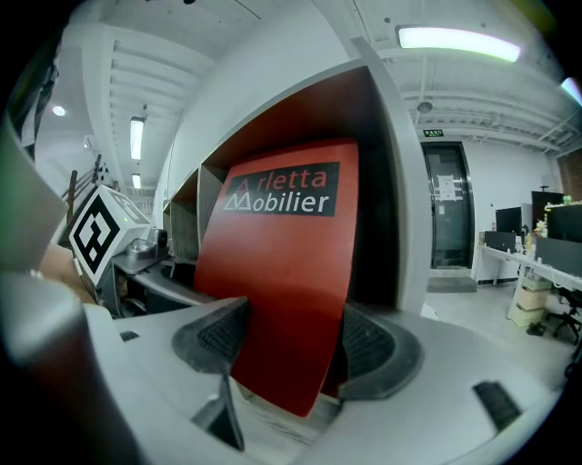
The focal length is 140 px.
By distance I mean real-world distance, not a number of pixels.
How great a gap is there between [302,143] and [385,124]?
0.10 metres

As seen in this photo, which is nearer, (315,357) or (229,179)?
(315,357)

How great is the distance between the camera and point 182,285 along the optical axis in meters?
0.10

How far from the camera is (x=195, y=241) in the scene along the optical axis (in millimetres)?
434

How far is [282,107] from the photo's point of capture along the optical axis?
97 millimetres

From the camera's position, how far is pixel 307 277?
3.60 inches

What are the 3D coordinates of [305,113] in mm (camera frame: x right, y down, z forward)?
(10, -111, 103)

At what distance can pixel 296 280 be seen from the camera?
9.4 centimetres

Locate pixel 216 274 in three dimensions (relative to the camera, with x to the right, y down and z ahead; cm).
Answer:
(-7.9, 4.3, 12.7)

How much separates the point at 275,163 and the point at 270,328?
15.5 centimetres

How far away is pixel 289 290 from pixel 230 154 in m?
0.19

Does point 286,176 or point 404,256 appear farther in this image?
point 286,176

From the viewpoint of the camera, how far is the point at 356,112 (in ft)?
0.31

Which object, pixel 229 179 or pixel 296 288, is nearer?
pixel 296 288

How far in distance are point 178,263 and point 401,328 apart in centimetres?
21.8

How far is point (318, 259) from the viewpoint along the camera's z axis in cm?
9.3

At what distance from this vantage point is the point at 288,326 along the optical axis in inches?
3.69

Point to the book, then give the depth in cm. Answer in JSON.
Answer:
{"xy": [282, 272], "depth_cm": 10.1}
